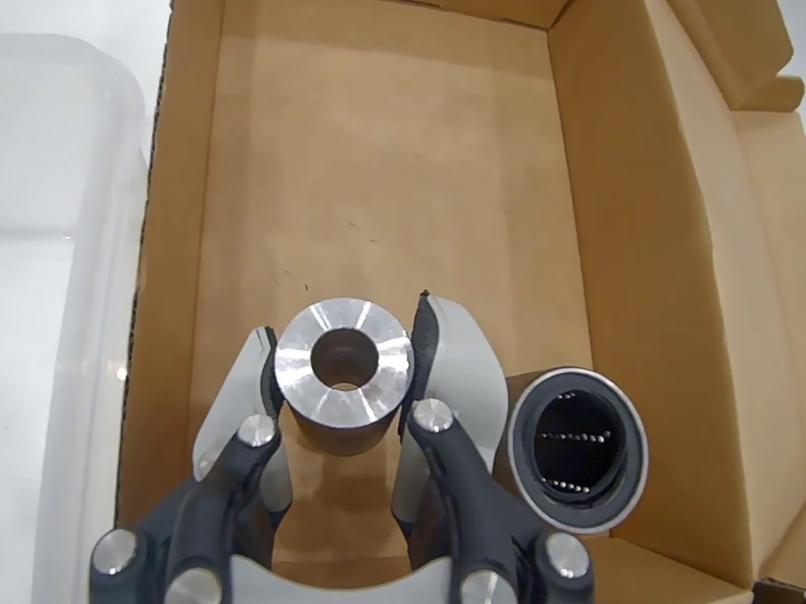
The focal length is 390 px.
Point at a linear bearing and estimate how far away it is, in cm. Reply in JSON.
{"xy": [573, 446], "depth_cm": 13.9}
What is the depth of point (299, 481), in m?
0.171
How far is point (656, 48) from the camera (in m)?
0.172
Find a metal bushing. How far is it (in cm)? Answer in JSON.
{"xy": [308, 394], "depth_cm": 10.2}
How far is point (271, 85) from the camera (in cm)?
20.5
